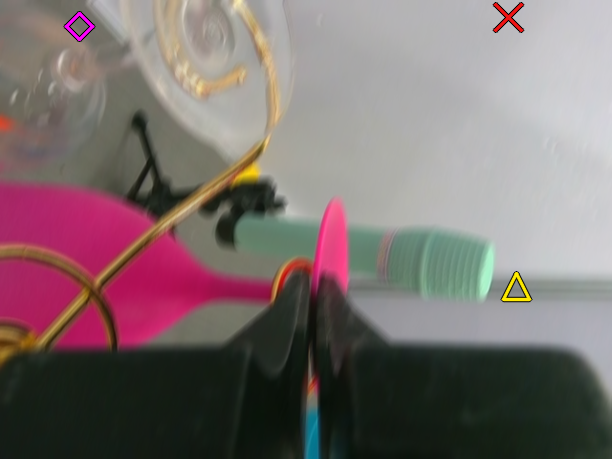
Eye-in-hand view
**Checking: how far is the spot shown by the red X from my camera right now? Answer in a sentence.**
Relative to the camera, the spot shown by the red X sits at a depth of 40.9 cm.

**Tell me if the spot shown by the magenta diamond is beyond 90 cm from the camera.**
no

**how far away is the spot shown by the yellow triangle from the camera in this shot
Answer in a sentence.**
From the lens, the spot shown by the yellow triangle is about 88.9 cm away.

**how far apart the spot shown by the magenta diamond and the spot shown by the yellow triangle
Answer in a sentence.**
Measured in 3D, the distance from the spot shown by the magenta diamond to the spot shown by the yellow triangle is 90.2 cm.

